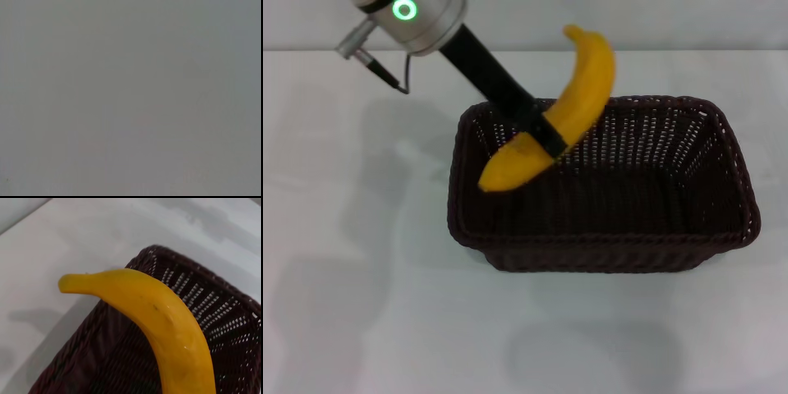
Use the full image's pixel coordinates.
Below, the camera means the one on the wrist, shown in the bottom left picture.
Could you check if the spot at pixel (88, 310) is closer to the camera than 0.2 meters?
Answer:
no
